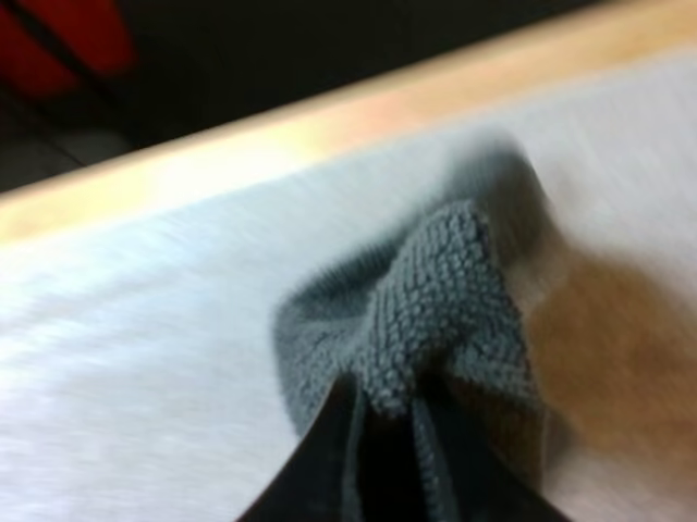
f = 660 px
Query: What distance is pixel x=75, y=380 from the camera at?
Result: In this image, the depth of pixel x=75, y=380 is roughly 50.5 cm.
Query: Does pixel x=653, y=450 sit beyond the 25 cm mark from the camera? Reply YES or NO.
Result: YES
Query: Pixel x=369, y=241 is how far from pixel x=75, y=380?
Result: Going straight from pixel x=75, y=380 to pixel x=369, y=241 covers 25.0 cm.
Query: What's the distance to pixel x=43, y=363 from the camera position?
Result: The distance from the camera to pixel x=43, y=363 comes out to 52.8 cm.
